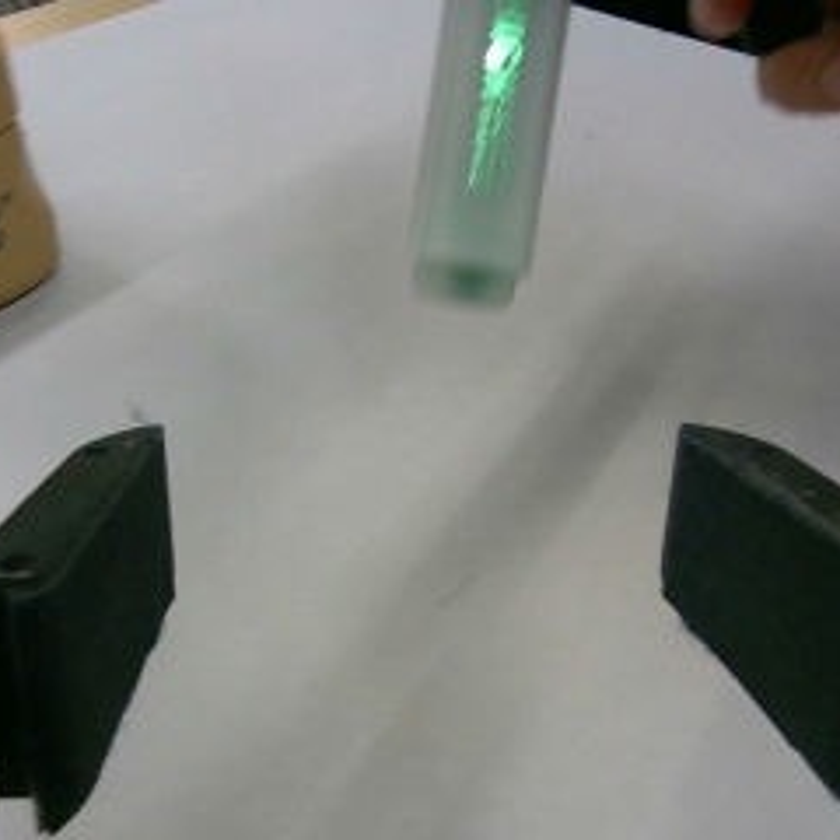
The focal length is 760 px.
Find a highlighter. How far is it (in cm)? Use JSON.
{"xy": [502, 43], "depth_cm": 14.7}
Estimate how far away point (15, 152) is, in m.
0.235
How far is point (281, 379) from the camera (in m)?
0.244
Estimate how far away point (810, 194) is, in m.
0.341
